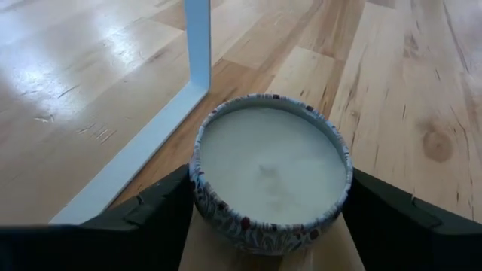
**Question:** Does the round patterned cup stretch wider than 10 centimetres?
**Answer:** no

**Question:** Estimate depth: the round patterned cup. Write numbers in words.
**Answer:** seven centimetres

